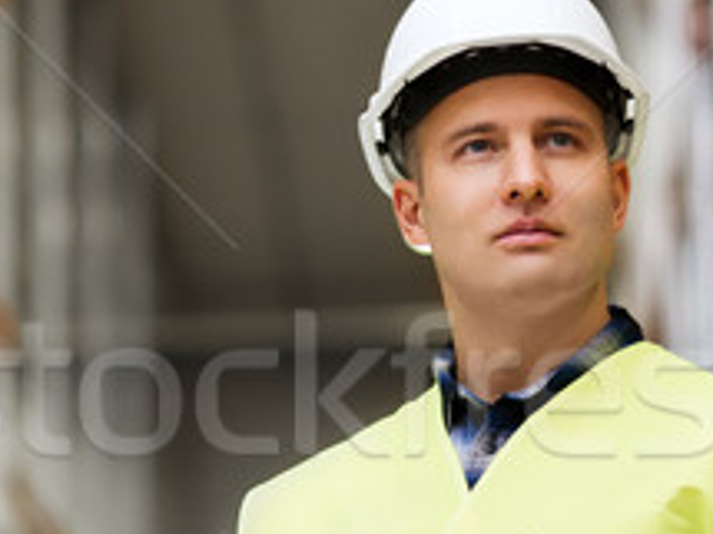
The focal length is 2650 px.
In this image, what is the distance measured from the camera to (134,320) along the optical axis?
25359 mm

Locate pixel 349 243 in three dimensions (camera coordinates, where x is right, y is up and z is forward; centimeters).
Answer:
(-7, 24, 2726)

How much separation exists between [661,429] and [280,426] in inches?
1081

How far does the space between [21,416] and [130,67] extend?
3286 millimetres

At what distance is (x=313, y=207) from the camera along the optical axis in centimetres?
2634

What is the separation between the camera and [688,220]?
605 inches

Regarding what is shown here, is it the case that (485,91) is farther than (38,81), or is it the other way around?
(38,81)

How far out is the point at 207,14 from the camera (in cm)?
2279

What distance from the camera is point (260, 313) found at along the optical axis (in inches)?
1134

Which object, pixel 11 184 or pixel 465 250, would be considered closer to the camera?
pixel 465 250

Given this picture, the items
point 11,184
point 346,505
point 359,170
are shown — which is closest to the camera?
point 346,505

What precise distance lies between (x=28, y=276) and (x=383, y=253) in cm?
596

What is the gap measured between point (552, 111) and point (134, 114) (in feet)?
70.0

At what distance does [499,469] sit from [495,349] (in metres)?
0.21

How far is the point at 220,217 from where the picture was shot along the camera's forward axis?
1039 inches

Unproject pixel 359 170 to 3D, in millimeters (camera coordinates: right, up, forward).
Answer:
(31, 894, 24801)

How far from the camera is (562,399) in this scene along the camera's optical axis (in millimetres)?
2931

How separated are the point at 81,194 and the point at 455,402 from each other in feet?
68.9

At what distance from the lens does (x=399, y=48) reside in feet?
10.3

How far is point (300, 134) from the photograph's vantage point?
81.2 ft

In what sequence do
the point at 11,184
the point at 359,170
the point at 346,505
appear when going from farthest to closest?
the point at 359,170 > the point at 11,184 > the point at 346,505

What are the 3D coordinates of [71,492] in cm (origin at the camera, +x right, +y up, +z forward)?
(-254, -200, 2356)

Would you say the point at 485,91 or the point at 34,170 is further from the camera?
the point at 34,170
